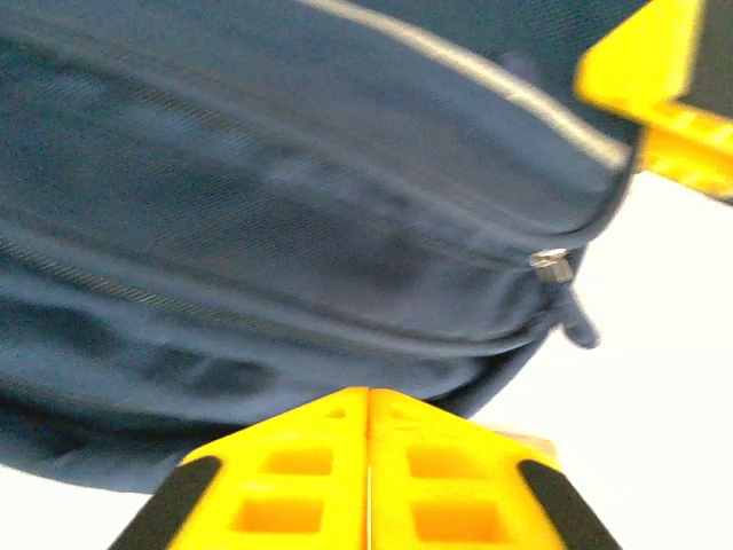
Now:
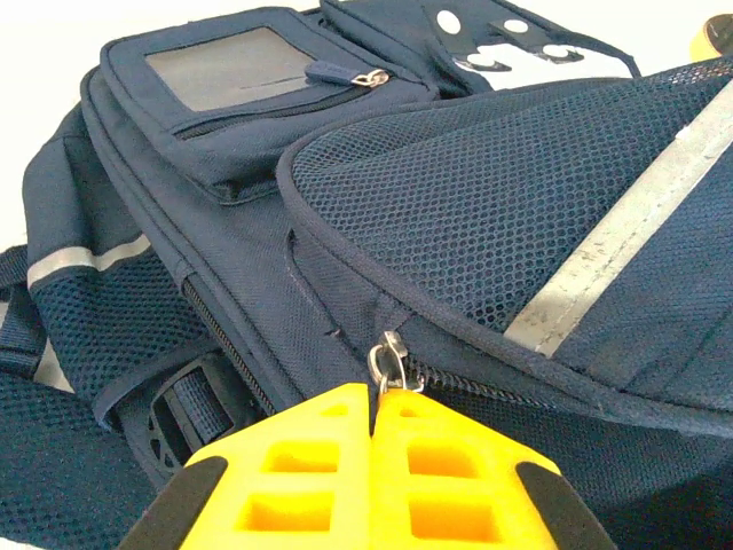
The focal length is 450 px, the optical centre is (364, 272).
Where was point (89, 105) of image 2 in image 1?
out of view
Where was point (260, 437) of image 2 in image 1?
on the gripper
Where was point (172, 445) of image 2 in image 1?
out of view
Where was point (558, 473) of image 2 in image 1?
on the gripper
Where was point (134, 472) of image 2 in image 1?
out of view
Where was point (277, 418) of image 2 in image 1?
on the gripper
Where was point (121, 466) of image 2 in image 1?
out of view
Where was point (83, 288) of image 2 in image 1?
out of view
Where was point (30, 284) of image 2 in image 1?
out of view
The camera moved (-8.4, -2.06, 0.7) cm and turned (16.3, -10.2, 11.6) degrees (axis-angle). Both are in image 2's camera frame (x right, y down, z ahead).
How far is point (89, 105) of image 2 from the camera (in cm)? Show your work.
Same point in image 1: out of view, so can't triangulate
Estimated depth ≈ 21.6 cm
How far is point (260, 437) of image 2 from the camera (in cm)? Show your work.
Same point in image 1: it moves with the camera, so can't triangulate
Estimated depth ≈ 7.1 cm
